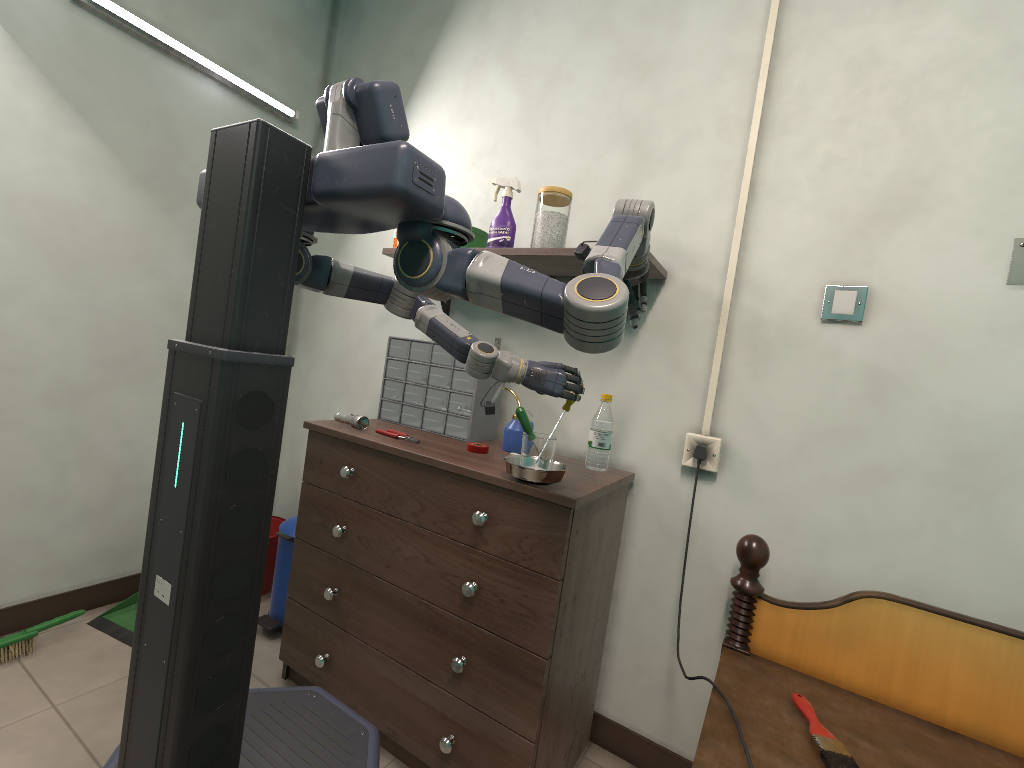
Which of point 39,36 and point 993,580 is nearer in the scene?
point 993,580

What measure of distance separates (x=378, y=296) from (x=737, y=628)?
1.185 m

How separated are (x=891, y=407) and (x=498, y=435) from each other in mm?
1075

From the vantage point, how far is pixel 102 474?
5.461 feet

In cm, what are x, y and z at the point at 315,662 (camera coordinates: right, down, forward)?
(-55.6, 78.8, 134.0)

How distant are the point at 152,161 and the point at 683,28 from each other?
5.891 feet

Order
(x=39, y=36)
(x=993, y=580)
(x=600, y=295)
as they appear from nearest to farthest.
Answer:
(x=600, y=295), (x=993, y=580), (x=39, y=36)

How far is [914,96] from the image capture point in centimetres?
110.2

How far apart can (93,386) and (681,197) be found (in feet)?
6.551

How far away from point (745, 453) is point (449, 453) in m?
0.783

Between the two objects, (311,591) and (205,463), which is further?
(311,591)

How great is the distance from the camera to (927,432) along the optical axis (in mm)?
1066

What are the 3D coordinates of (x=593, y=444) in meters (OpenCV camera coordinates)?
(0.227, 0.168, 1.319)

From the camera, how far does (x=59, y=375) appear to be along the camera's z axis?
5.016 feet

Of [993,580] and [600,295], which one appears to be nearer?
[600,295]

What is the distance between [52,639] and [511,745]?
1.536m

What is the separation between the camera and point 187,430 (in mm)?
700

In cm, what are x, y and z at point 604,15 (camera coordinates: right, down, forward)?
(29.2, -116.4, 149.7)

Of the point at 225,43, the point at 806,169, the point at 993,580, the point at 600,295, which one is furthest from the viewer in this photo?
the point at 225,43

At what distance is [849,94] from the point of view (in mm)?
1165

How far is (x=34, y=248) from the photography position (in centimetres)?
143.8

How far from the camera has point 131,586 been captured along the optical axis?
5.857ft

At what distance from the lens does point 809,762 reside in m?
0.809
